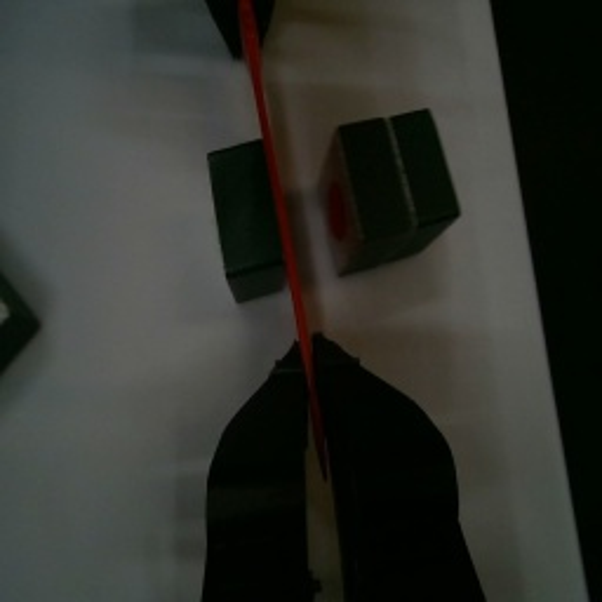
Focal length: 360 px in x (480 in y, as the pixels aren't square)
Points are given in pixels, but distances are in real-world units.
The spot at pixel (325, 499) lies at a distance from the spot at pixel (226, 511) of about 3.4 in.
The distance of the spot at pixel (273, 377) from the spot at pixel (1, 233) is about 5.3 in.
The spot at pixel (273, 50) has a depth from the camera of 6.9 in.
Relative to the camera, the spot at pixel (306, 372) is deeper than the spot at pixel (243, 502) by 1.7 in.
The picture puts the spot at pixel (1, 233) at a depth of 6.0 in.
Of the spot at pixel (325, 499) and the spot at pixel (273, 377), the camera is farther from the spot at pixel (325, 499).
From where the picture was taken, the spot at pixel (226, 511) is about 2.8 in away.
